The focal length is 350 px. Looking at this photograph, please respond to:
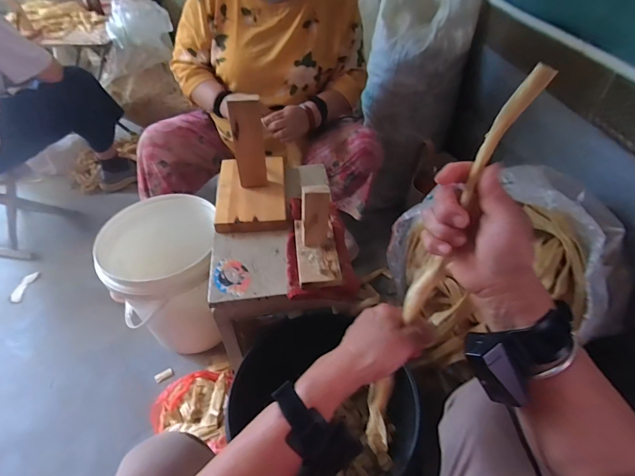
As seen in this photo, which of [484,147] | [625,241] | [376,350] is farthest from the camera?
[625,241]

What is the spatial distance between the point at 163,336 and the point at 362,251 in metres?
0.642

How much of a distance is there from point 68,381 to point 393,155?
1.115 meters

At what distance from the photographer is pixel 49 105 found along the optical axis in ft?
3.688

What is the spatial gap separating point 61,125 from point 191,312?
808 millimetres

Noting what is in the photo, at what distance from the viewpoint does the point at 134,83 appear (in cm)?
148.2

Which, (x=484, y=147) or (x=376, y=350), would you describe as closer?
(x=484, y=147)

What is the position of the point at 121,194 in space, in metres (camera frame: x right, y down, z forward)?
(-0.815, -0.180, 1.464)

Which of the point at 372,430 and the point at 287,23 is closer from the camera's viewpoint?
the point at 372,430

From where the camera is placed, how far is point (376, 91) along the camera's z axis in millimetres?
1076

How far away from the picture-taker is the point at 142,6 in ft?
4.783

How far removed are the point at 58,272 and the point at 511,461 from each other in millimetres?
1281

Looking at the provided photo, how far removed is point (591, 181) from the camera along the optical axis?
583mm

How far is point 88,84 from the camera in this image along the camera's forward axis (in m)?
1.208

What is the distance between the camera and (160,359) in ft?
3.070

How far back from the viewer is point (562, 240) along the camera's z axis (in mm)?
571

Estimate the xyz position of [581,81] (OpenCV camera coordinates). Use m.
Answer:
(0.455, -0.269, 0.607)

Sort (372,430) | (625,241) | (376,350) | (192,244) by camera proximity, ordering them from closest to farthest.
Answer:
(376,350), (372,430), (625,241), (192,244)

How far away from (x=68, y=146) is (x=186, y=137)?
883 millimetres

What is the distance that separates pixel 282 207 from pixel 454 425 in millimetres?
457

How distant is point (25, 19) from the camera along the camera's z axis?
134.6 cm

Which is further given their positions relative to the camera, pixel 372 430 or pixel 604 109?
pixel 604 109

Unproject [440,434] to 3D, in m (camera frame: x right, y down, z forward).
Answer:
(0.175, 0.281, 0.504)
